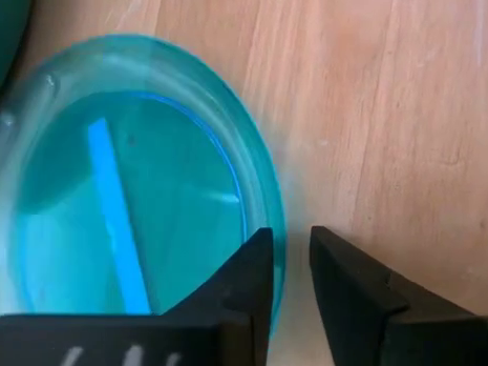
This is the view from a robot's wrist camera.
vertical error from the gripper axis to the translucent cyan plate at pixel (124, 163), wrist view (cm; count down as positive): -1.8
the translucent cyan plate at pixel (124, 163) sideways correction (cm; use signs: + is left): +6.4
forward TCP travel left to the translucent cyan plate at pixel (124, 163) (cm): 3.5
